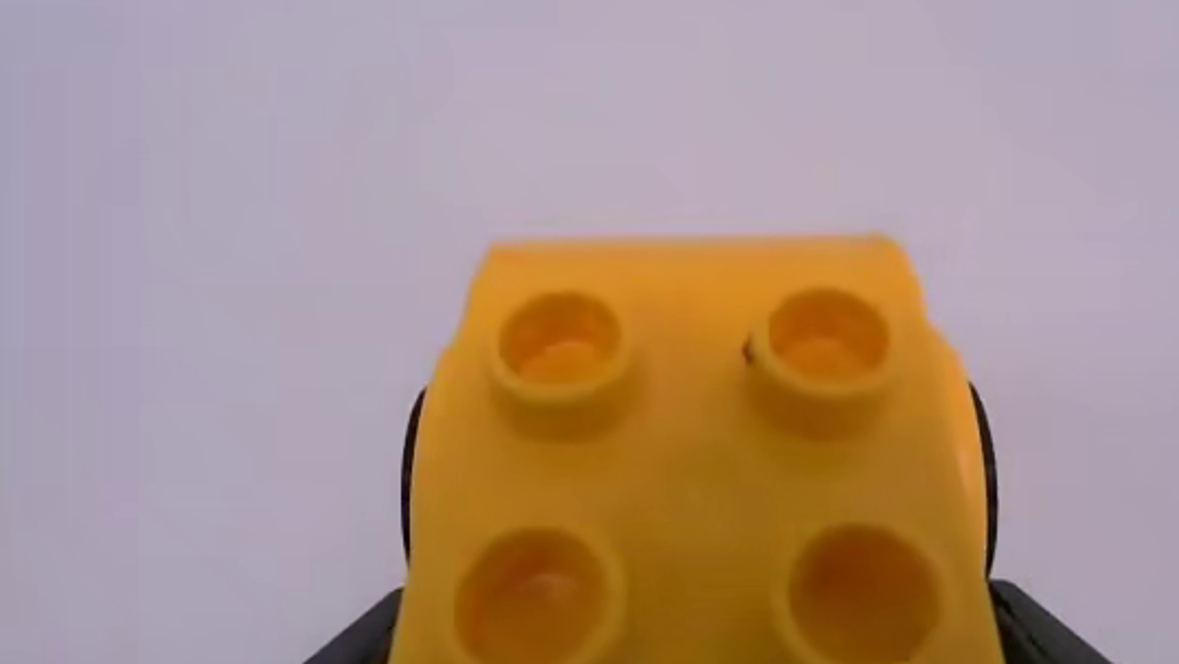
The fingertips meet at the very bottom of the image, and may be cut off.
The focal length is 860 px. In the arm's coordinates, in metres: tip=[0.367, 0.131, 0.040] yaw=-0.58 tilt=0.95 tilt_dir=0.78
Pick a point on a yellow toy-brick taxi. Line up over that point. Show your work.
Yellow toy-brick taxi: pixel (700, 511)
Where the gripper would land: (708, 636)
Gap right in the image ≈ -0.011 m
Gap up in the image ≈ 0.005 m
Image right, in the arm's axes = (cos(yaw), sin(yaw)) = (cos(-0.58), sin(-0.58)) = (0.836, -0.548)
Image up, in the arm's axes = (-sin(yaw), cos(yaw)) = (0.548, 0.836)
Move = gap right × image right + gap up × image up = -0.011 × (0.836, -0.548) + 0.005 × (0.548, 0.836) = (-0.006, 0.010) m
Goal = tip + move = (0.367, 0.131) + (-0.006, 0.010) = (0.361, 0.141) m
Distance to move = √((-0.006)² + 0.010²) = 0.012 m
Lined up already (within 0.02 m)? 0.012 < 0.02, so yes
